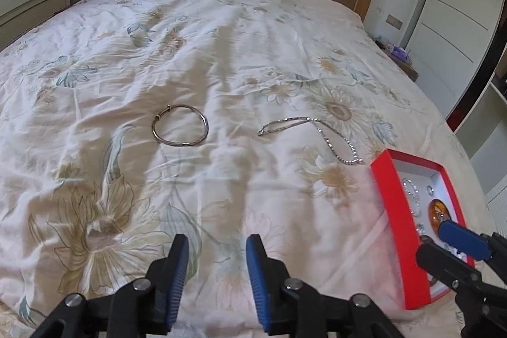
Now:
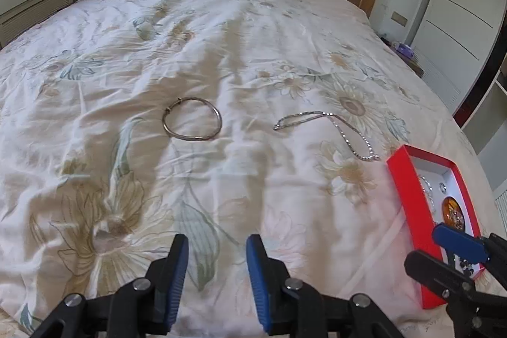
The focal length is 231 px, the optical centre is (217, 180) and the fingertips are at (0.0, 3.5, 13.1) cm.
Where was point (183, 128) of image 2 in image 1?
[171, 134]
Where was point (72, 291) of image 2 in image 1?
[70, 288]
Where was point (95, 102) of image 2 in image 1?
[90, 109]
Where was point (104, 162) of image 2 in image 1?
[97, 167]
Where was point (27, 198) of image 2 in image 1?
[26, 199]
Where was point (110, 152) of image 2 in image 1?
[103, 157]
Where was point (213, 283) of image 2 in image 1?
[195, 279]
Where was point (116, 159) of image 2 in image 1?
[108, 163]
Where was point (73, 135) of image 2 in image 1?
[68, 141]
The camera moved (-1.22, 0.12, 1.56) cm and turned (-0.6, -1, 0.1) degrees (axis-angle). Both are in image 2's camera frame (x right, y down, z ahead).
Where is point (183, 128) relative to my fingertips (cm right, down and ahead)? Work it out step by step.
Match in image 1: (171, 134)
Lens distortion: small
Corrected for the turn = (171, 134) rotated by (0.6, 1, -0.1) degrees = (175, 132)
Parallax in x = 175 - 183 = -8 px, too small to triangulate
Estimated depth: about 26.2 cm
Right of the camera: about -4.0 cm
Down from the camera: about -6.0 cm
From the fingertips = (right, down, depth) - fingertips = (-4.0, -6.0, 26.2) - (0.0, 3.5, 13.1) = (-4.0, -9.5, 13.1) cm
Would the fingertips close on that exact spot? no
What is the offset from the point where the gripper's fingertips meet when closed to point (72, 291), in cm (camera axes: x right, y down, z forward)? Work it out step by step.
Match in image 1: (70, 288)
Lens distortion: too large to triangulate
Estimated depth: about 14.0 cm
Right of the camera: about -11.4 cm
Down from the camera: about 8.8 cm
From the fingertips = (right, down, depth) - fingertips = (-11.4, 8.8, 14.0) - (0.0, 3.5, 13.1) = (-11.4, 5.3, 0.9) cm
Would the fingertips close on that exact spot? no
